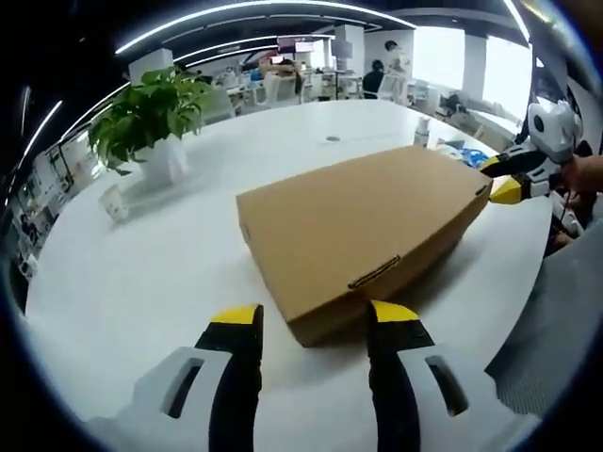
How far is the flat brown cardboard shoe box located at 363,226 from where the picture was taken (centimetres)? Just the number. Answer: 14.6
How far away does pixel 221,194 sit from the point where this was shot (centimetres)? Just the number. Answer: 37.3
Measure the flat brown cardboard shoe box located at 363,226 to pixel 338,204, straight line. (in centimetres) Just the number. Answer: 3.2
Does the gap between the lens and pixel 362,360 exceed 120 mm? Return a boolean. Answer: true
